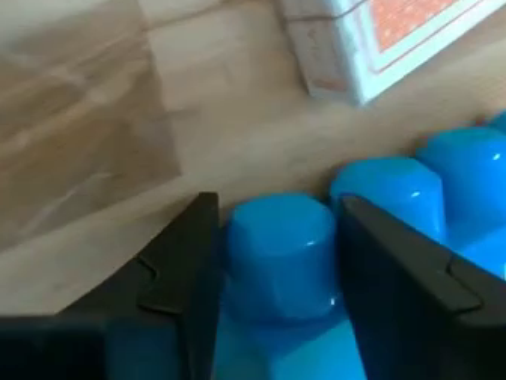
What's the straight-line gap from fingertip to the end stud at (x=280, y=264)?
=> My estimate: 18 mm.
